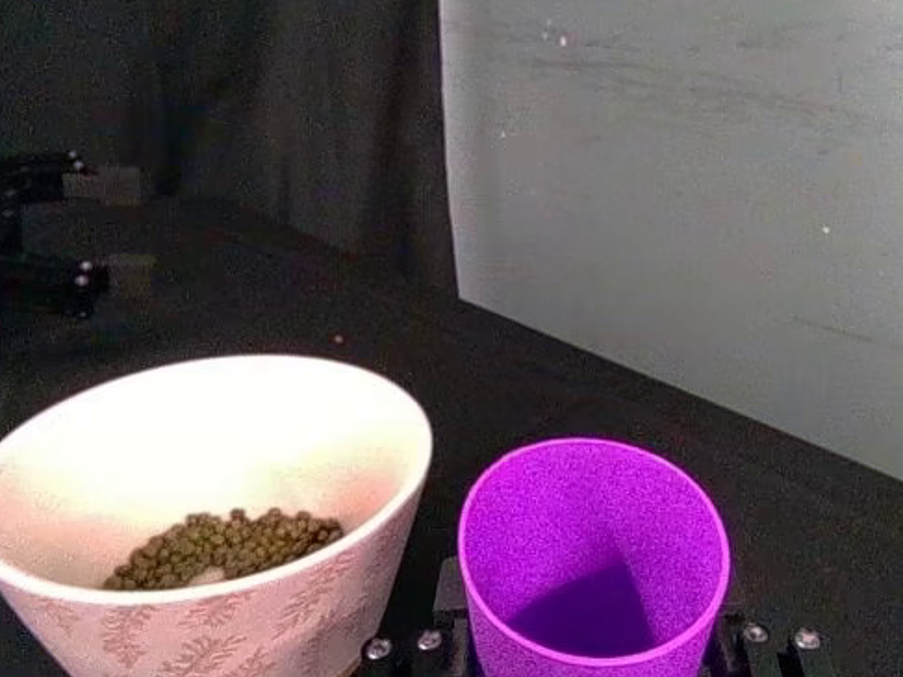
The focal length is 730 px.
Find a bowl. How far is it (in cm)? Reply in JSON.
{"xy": [54, 470], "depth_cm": 24.1}
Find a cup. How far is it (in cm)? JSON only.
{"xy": [592, 581], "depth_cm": 16.5}
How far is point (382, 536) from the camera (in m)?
0.206
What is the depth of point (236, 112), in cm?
85.6
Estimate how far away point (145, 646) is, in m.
0.176
